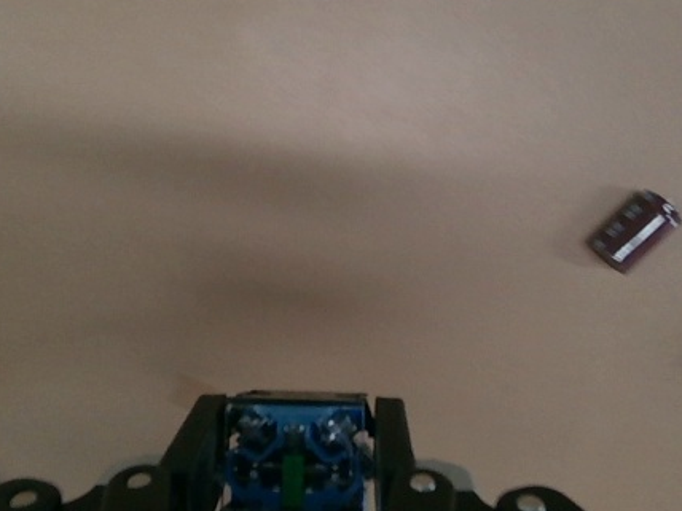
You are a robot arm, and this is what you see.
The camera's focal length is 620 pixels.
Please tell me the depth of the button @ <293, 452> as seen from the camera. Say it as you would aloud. fifteen centimetres
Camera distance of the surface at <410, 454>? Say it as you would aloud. thirteen centimetres
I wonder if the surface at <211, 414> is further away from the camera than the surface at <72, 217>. no
